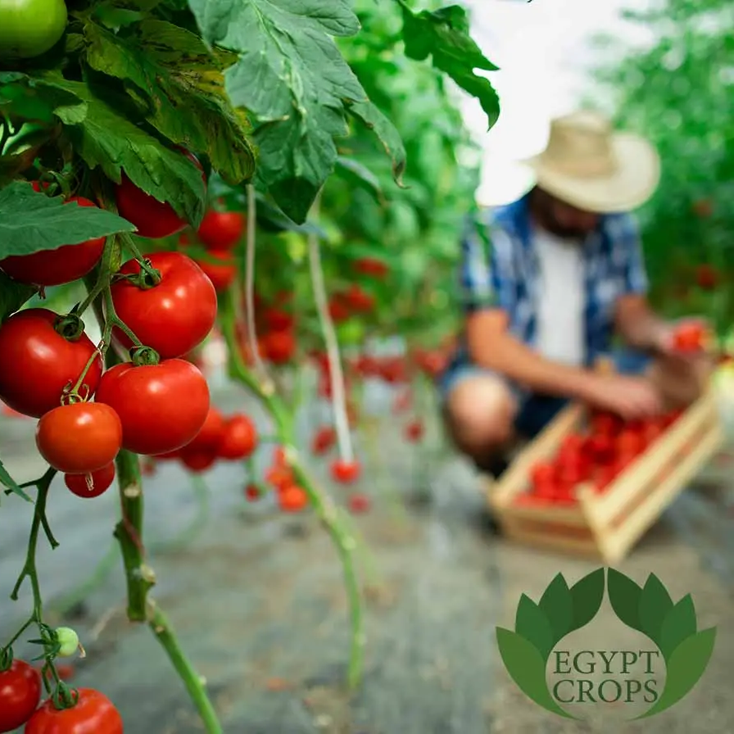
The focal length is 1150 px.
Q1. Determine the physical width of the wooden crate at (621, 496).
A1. about 0.3 meters

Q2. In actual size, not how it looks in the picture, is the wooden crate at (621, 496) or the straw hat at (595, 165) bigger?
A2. the wooden crate

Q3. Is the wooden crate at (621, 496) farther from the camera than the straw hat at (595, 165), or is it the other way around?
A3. the straw hat

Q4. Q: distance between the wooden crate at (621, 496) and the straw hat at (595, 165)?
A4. about 0.9 meters

